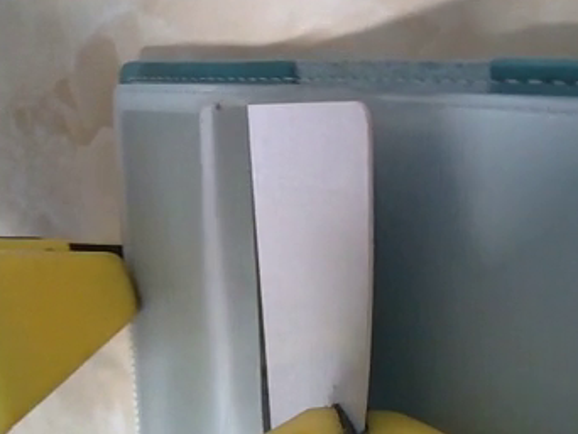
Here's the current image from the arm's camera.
Need the closer of the whitish credit card located at (311,244) and the surface at (176,103) to the camera. The whitish credit card located at (311,244)
Which is nearer to us in this shot, the surface at (276,93) or the surface at (455,265)? The surface at (455,265)
What's the range from the camera to the surface at (465,377)? 3.5 in
